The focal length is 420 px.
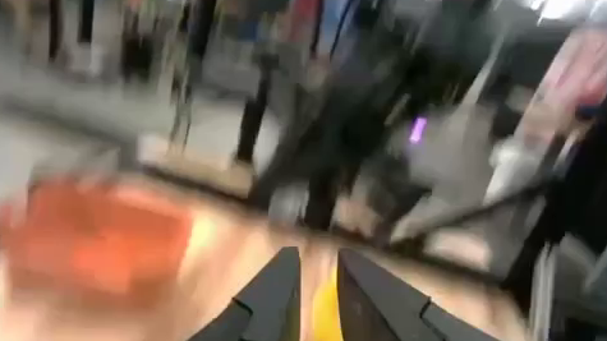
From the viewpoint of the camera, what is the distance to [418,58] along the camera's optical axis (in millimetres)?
333

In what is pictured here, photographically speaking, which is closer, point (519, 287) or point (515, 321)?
point (515, 321)

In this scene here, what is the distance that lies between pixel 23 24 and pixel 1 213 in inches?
179.23

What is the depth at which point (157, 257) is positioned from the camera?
1.796ft

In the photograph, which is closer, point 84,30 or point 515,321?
point 515,321

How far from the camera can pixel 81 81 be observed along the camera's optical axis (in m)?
3.977

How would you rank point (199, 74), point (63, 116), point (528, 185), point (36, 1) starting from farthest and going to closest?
point (36, 1), point (63, 116), point (199, 74), point (528, 185)

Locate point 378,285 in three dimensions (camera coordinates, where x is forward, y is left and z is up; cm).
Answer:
(8.2, -1.5, -2.3)

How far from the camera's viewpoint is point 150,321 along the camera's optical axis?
17.66 inches

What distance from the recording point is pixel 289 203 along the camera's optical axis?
759 mm

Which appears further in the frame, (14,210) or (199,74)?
(199,74)

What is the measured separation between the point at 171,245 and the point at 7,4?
4.704 metres

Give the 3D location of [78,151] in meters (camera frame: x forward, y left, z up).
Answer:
(2.631, 1.469, 0.126)

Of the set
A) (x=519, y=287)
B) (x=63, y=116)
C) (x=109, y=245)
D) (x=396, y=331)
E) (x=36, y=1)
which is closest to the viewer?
(x=396, y=331)

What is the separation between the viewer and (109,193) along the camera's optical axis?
53.4cm

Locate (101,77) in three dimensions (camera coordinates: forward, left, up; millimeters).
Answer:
(4112, 2036, 939)

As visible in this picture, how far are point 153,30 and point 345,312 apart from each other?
4.591 m

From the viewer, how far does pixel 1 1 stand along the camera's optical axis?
3.983m

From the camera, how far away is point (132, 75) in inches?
169.36

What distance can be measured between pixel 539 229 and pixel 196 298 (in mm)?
533

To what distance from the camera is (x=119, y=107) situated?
11.854 ft

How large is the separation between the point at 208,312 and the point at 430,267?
16.00 inches
